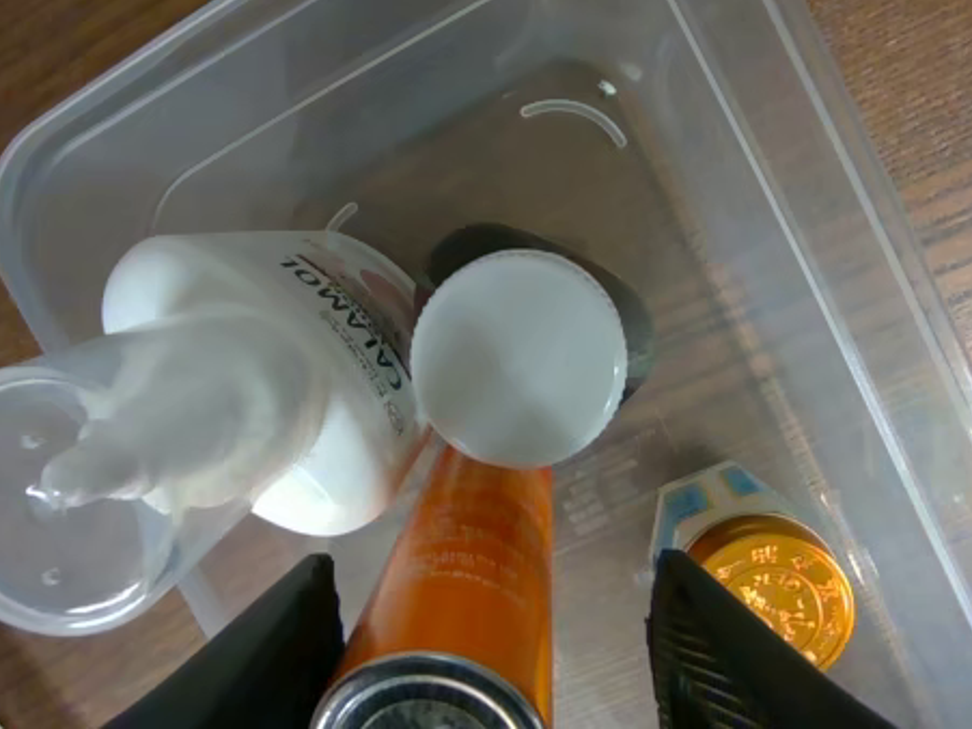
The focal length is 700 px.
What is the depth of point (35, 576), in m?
0.078
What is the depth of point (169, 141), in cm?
12.4
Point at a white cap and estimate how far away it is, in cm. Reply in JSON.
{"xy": [520, 359], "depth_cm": 9.4}
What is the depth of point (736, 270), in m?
0.205
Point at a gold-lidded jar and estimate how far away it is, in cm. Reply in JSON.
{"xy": [774, 583], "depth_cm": 16.0}
